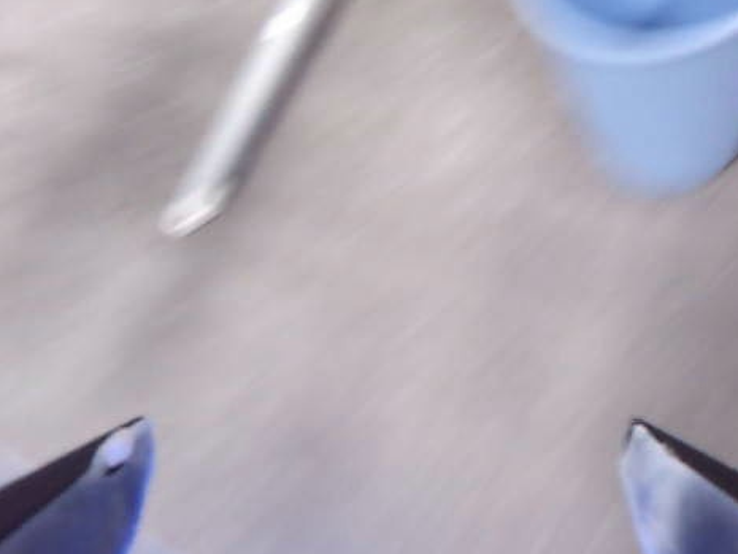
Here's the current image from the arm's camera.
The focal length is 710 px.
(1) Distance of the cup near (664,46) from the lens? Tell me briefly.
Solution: Around 8 in.
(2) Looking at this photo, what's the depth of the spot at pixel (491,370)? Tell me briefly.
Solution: About 12 in from the camera.
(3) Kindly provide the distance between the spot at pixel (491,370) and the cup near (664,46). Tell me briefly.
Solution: Best guess: 6 in.
